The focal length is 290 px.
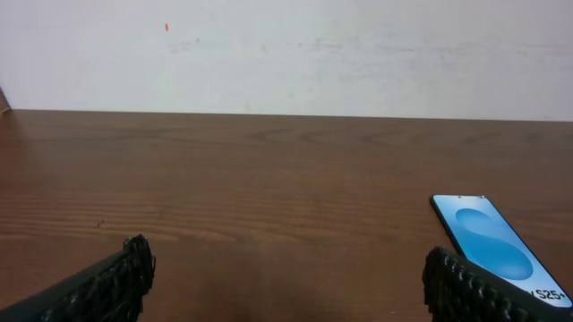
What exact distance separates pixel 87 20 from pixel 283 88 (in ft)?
1.239

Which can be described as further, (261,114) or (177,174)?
(261,114)

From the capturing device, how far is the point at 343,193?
39.4 centimetres

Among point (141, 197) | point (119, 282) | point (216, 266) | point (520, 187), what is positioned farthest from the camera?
point (520, 187)

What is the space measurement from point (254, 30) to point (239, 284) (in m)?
0.440

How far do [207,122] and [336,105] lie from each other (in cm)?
26.4

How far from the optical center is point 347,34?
1.755 ft

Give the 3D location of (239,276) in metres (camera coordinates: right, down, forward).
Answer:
(-0.047, 0.111, 0.278)

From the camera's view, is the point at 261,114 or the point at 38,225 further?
the point at 261,114

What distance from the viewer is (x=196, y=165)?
43.9 cm

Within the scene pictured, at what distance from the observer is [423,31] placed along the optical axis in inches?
21.00

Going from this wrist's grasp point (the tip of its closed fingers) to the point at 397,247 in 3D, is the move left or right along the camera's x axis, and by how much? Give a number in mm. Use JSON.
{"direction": "right", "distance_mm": 120}

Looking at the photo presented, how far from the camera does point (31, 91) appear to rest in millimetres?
585

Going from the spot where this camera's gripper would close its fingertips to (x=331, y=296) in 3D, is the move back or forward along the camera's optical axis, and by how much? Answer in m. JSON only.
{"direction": "forward", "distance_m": 0.169}

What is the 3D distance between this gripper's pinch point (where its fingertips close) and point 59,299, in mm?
59

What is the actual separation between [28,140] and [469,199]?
693 mm

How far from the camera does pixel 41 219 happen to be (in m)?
0.334

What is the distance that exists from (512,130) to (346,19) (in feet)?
1.327

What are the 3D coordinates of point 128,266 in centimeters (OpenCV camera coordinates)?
(-4.8, 3.1, 8.6)

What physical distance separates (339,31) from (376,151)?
0.232 m

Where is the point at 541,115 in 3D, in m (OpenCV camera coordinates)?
(0.546, -0.099, 0.622)

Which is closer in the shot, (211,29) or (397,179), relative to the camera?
(397,179)

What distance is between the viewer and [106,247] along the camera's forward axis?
303 mm

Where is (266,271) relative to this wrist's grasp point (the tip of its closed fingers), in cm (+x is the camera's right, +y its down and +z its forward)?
(-2.0, 7.4, 18.9)

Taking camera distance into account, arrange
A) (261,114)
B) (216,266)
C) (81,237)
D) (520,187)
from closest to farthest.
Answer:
(216,266)
(81,237)
(520,187)
(261,114)

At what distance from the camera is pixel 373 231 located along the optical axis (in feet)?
1.098

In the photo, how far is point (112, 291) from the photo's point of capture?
79 millimetres
